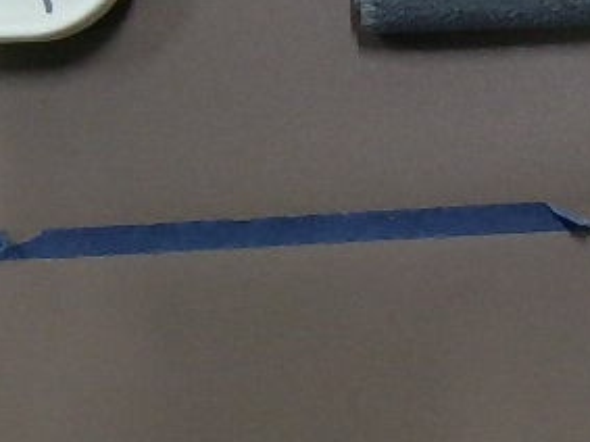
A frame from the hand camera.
**Question:** depth from camera for the spot at (426, 209)
Roughly is fine. Say it as you would aloud.
**Answer:** Thirty-one centimetres

**Question:** Using depth, how far is the spot at (48, 211) from the spot at (180, 132)? Roughly is fine. Say it as you would aloud.
**Answer:** Five centimetres

**Question:** Can you tell how far the spot at (128, 197) is from the camera? Roughly is fine. Say it as you would aloud.
**Answer:** Thirty-three centimetres

**Question:** Along the viewing direction, how far away is the spot at (180, 132)? Roughly is fine. Say it as you would aloud.
**Answer:** Thirty-three centimetres

**Question:** What depth would a depth sensor at the camera report for the spot at (48, 211)? Roughly is fine. Say it as you would aloud.
**Answer:** Thirty-three centimetres

**Question:** Quick check: how far is the spot at (15, 38) from the spot at (128, 197)? Roughly is fine. Say it as you would aloud.
**Answer:** Six centimetres

**Question:** What's the distance from my viewpoint to the spot at (518, 13)? Roughly is fine. Say it as you would aloud.
**Answer:** Thirty centimetres

